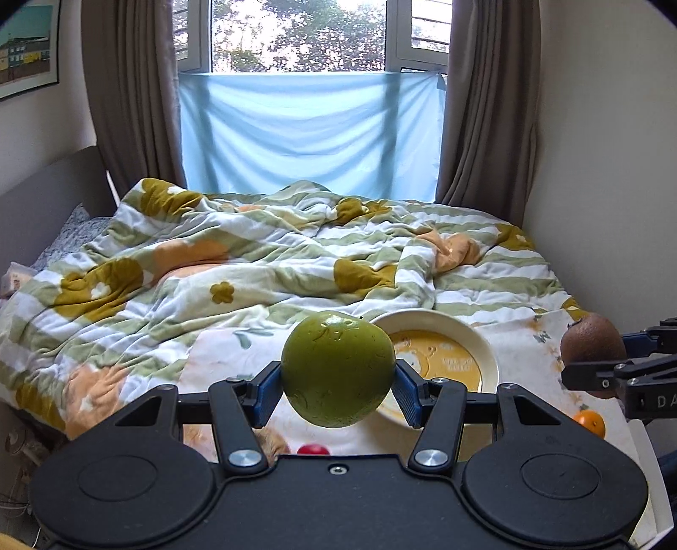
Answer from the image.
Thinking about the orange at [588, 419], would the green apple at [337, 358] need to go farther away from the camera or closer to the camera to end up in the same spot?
Farther
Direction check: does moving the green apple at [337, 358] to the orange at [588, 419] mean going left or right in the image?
Right
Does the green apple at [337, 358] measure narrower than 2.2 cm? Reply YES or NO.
NO
